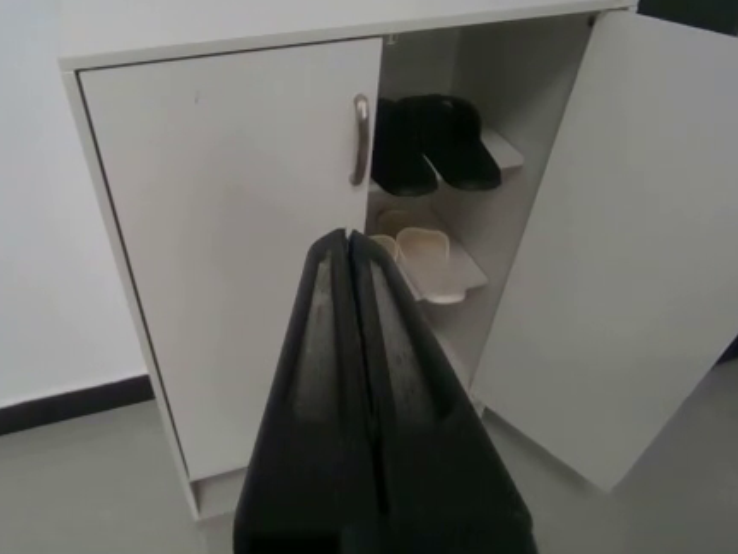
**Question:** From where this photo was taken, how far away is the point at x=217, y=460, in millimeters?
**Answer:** Roughly 716 mm.

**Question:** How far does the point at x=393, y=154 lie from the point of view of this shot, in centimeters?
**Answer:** 63.1 cm from the camera.

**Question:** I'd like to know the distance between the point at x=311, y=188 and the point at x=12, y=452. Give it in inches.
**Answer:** Roughly 29.5 in.

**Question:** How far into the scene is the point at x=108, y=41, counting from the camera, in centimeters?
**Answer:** Looks like 36.0 cm.

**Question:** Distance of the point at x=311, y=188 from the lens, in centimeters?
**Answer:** About 49.3 cm.

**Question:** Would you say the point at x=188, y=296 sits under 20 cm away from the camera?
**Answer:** No

